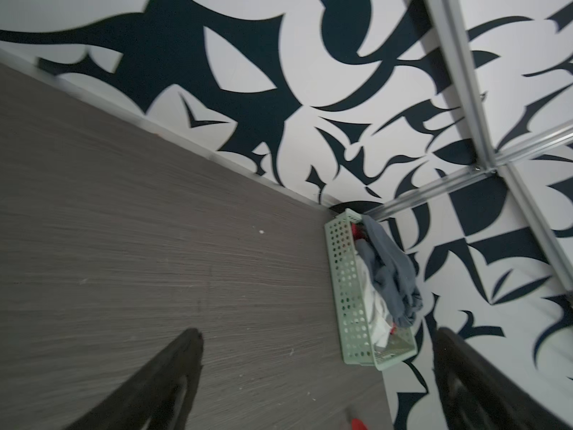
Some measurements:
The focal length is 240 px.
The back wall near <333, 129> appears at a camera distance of 474 millimetres.
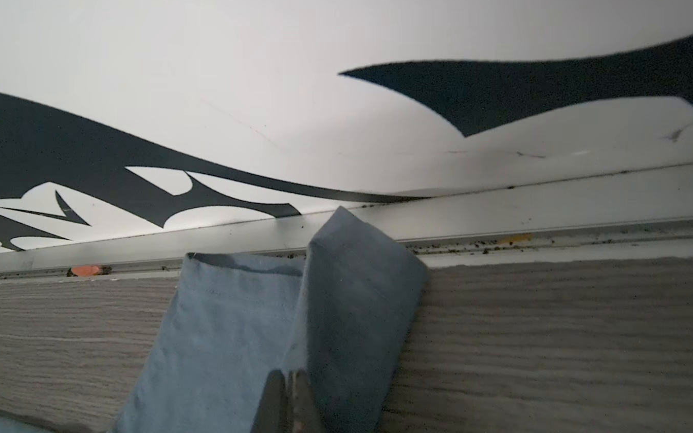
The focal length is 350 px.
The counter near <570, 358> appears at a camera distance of 141 millimetres.
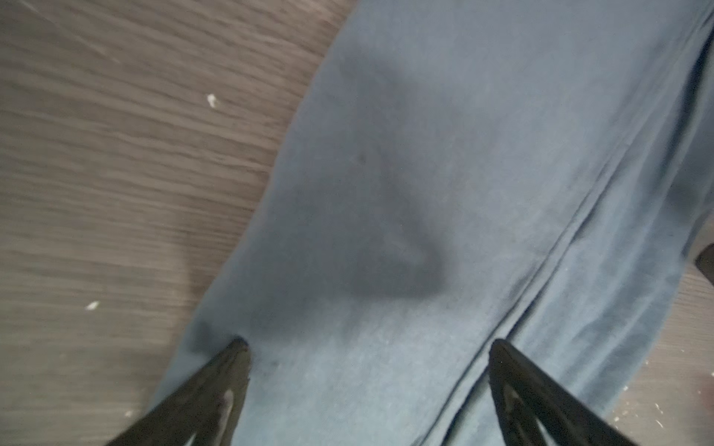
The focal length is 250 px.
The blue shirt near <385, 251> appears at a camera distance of 104 millimetres.
